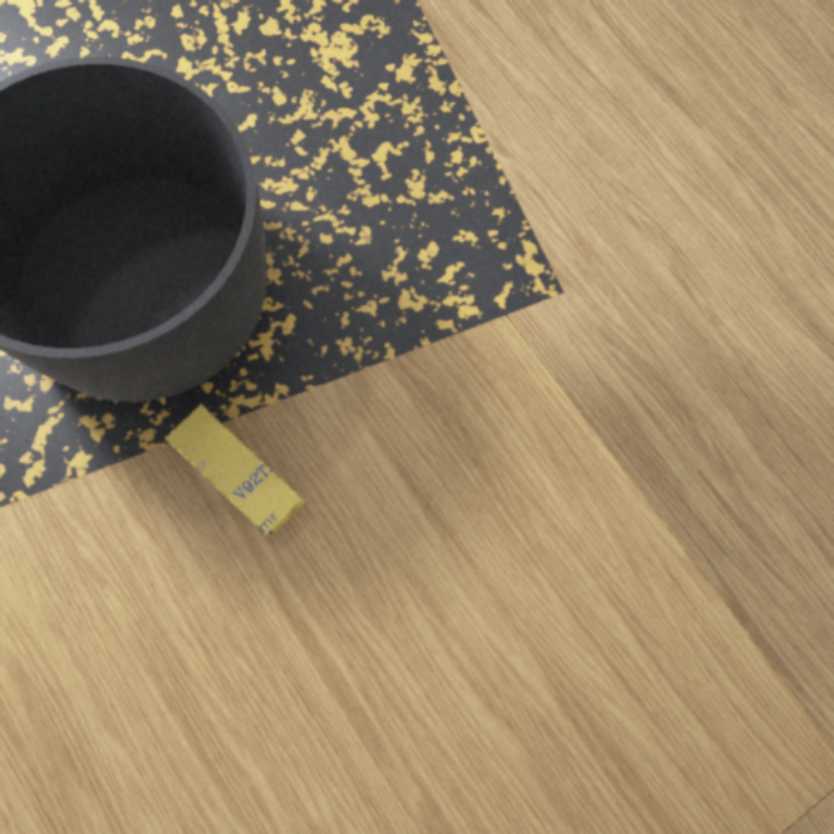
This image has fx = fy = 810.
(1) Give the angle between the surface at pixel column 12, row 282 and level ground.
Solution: 82 deg
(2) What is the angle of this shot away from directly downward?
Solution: 16 deg
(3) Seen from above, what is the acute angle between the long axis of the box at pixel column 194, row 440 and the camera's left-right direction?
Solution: 42 deg
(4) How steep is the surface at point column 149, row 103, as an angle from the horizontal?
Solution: 87 deg
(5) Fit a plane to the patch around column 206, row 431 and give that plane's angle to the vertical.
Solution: 90 deg
